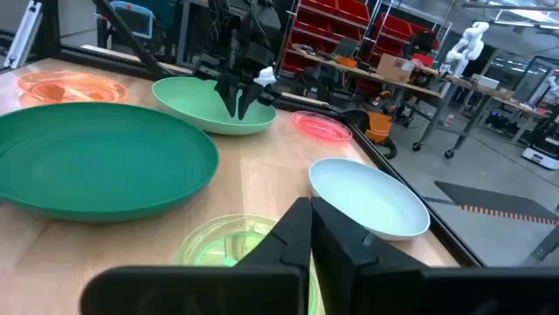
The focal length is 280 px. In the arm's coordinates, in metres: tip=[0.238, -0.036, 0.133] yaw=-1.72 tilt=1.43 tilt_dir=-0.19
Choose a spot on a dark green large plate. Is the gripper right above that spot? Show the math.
Dark green large plate: at (106, 162)
Where the gripper would land: below the image
Gap right in the image ≈ -0.178 m
Gap up in the image ≈ 0.189 m
Image right, in the arm's axes = (cos(yaw), sin(yaw)) = (cos(-1.72), sin(-1.72)) = (-0.149, -0.989)
Image up, in the arm's axes = (-sin(yaw), cos(yaw)) = (0.989, -0.149)
Move = gap right × image right + gap up × image up = -0.178 × (-0.149, -0.989) + 0.189 × (0.989, -0.149) = (0.213, 0.148) m
Target = tip + move = (0.238, -0.036) + (0.213, 0.148) = (0.451, 0.112) m
Length of the move = √(0.213² + 0.148²) = 0.259 m
Lined up (within 0.02 m)? 0.259 ≥ 0.02, so no
